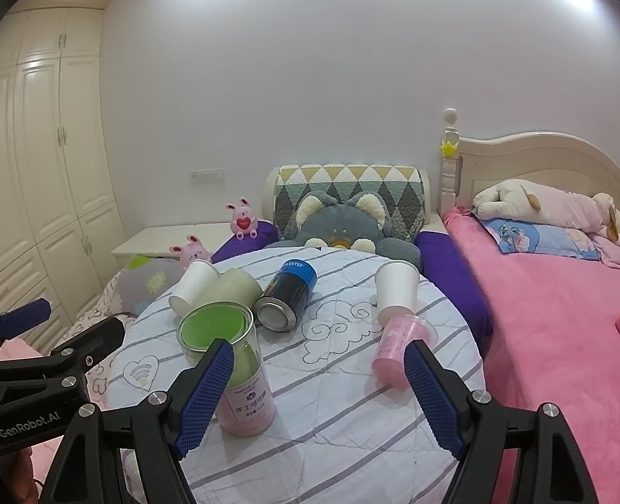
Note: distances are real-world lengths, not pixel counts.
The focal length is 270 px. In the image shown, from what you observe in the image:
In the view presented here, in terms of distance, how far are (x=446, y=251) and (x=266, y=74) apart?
1.131 metres

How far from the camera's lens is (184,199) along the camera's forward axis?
1.550 metres

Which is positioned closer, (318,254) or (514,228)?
(318,254)

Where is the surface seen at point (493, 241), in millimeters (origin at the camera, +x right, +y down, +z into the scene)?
(708, -54, 878)

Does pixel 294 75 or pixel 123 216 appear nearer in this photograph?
pixel 294 75

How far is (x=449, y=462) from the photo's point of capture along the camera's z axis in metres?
0.171

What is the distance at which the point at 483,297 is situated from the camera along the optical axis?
0.635 m

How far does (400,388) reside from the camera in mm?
263

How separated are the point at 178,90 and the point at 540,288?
1.882 meters

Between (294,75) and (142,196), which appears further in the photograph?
(142,196)

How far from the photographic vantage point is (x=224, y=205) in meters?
1.510

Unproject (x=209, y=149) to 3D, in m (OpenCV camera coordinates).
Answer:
(-0.555, -0.578, 1.359)

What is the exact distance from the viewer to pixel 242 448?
212mm

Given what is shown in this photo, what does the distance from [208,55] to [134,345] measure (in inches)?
56.72

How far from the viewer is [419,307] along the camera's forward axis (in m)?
0.390

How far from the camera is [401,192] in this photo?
1.071m

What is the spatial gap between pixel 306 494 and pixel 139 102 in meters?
1.956

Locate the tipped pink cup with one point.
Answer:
[399,352]

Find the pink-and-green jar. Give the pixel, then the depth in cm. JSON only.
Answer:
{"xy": [243, 394], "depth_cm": 20.3}
